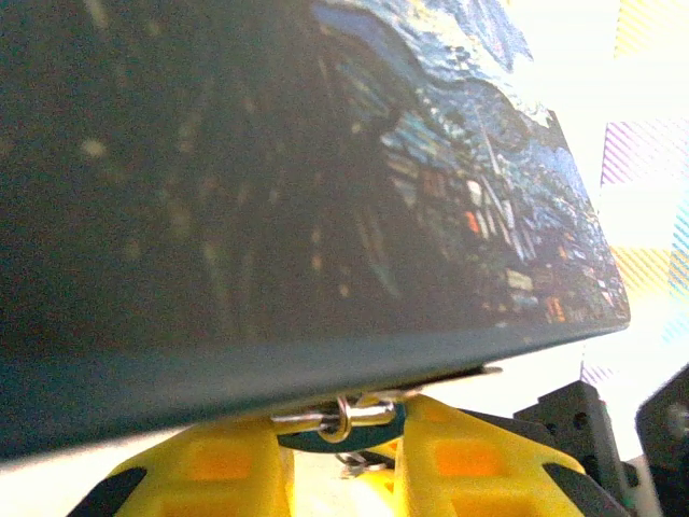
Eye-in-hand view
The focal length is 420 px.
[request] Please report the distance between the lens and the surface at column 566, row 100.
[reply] I'd say 16.4 inches.
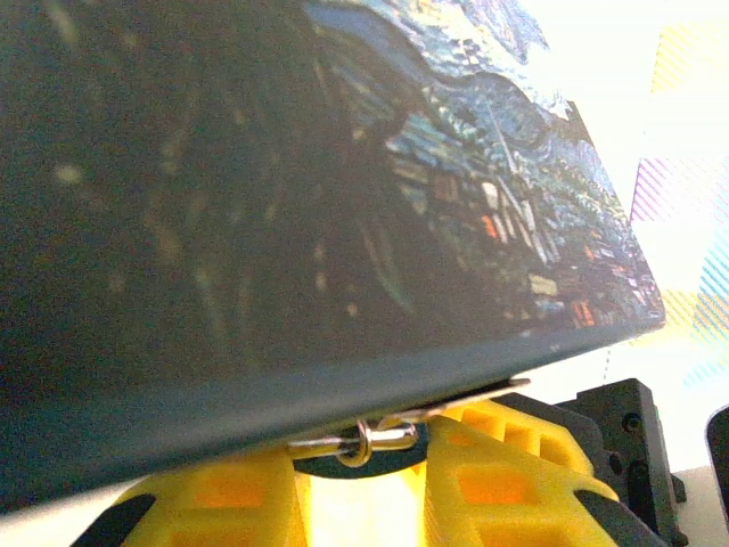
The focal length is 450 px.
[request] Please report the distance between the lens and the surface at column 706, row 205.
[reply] I'd say 22.4 inches.
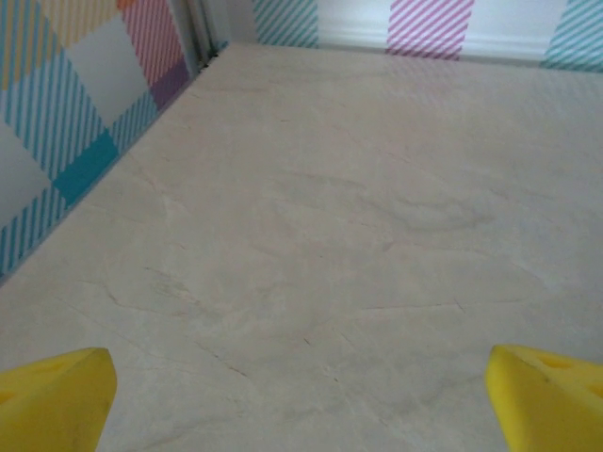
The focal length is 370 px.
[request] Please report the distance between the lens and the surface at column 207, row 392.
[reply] I'd say 8.1 inches.
